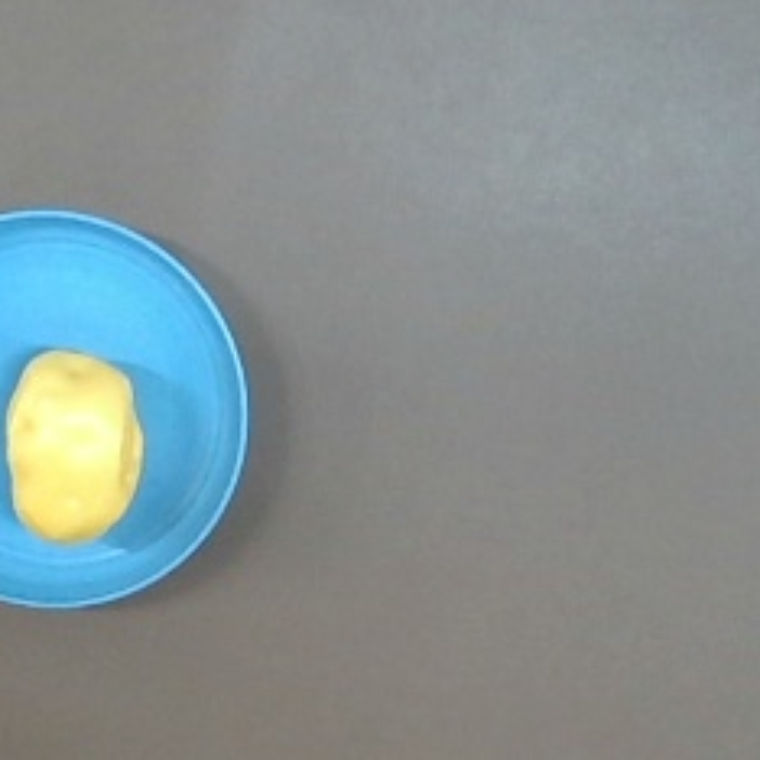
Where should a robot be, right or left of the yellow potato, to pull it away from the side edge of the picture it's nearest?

right

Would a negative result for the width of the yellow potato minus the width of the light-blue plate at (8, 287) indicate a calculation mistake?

no

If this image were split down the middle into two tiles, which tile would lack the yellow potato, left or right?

right

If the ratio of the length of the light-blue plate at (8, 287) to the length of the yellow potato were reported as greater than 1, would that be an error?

no

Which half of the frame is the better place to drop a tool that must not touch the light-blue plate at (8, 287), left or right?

right

